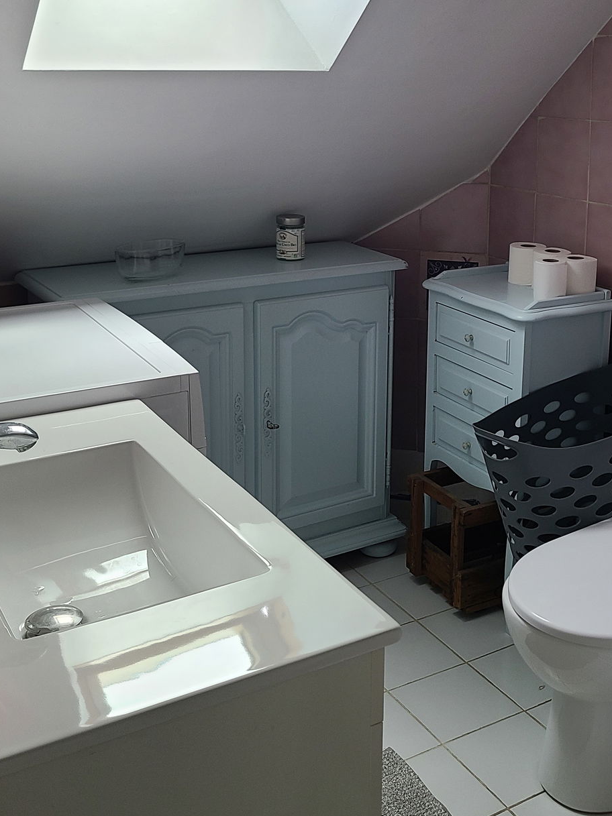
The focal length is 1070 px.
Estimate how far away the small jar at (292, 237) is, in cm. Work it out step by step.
Opposite edges: (290, 213), (290, 260)
Actual span ≈ 12.5 cm
Span in pixels = 260 − 213 = 47 px
Depth = focal length × actual span ÷ span in pixels = 1070 × 12.5 ÷ 47 = 284.6 cm
